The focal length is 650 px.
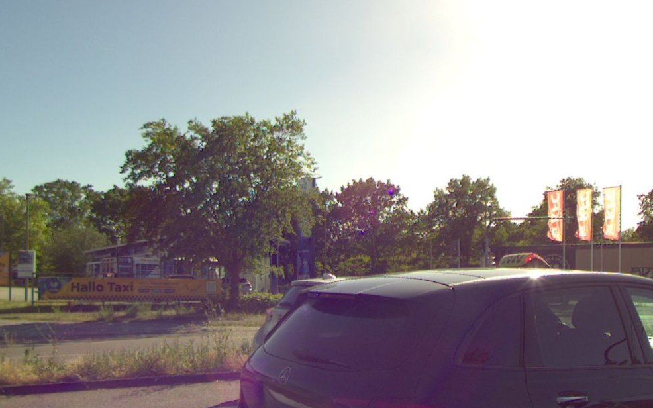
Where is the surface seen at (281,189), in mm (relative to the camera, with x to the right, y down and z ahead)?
(-1982, -590, 29071)

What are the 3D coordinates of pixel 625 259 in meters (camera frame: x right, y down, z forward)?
(31.72, 5.74, 68.76)

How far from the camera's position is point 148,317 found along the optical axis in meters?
24.2

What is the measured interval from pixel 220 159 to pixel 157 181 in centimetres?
397

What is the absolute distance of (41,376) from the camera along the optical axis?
7891mm

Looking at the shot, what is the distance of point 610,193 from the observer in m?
51.3

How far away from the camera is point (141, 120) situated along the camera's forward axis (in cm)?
2665

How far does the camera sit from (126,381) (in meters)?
8.23

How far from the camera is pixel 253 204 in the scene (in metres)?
27.3

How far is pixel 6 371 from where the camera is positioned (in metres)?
7.81

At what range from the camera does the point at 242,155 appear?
2633 cm

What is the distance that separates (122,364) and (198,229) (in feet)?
62.3

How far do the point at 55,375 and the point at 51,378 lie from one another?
11 cm

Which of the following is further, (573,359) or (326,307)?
(573,359)

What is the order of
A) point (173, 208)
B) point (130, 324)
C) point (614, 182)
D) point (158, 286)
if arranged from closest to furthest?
point (130, 324), point (173, 208), point (158, 286), point (614, 182)

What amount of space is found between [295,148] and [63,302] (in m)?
12.0

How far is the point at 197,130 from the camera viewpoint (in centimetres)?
2988

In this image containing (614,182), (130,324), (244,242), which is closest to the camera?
(130,324)

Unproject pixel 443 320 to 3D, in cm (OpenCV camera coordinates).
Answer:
(51, 49, 281)

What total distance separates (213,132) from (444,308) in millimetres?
25359

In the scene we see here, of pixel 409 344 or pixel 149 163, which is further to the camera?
pixel 149 163

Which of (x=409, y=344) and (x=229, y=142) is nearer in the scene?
(x=409, y=344)

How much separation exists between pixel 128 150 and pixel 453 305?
25772 mm
